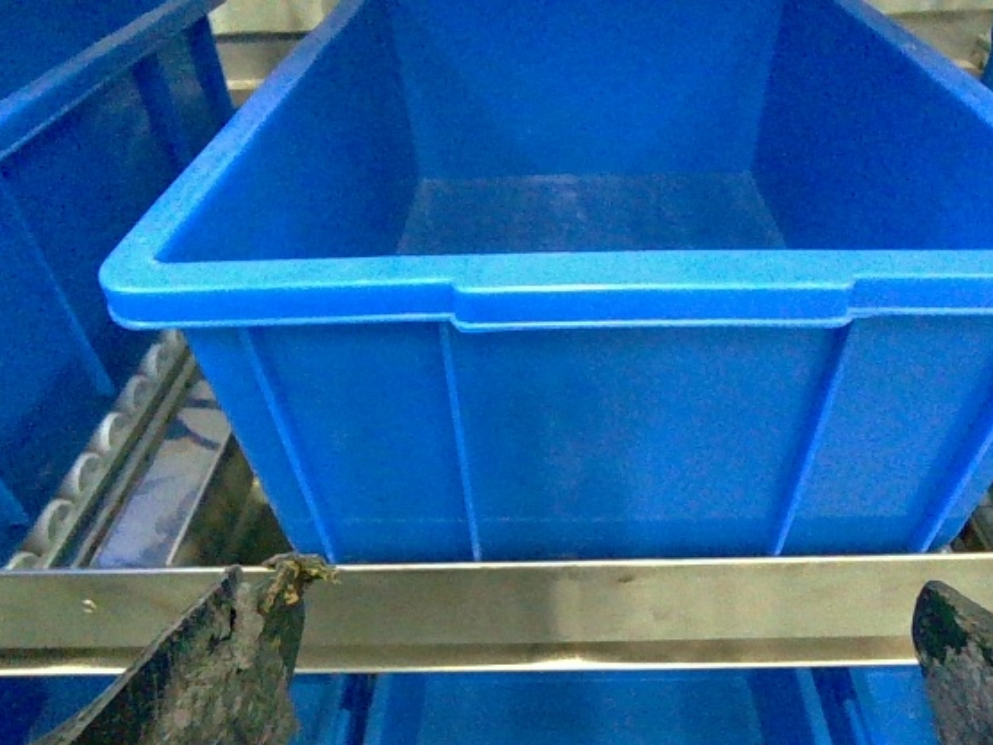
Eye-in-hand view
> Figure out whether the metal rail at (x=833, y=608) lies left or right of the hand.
Right.
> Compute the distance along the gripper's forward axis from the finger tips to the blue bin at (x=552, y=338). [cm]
14.0 centimetres.
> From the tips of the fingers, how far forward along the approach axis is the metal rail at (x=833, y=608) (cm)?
15.4 centimetres.
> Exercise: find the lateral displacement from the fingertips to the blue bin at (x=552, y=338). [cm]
Left 0.7 centimetres.
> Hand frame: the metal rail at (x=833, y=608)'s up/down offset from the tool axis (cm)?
Down 14.9 centimetres.
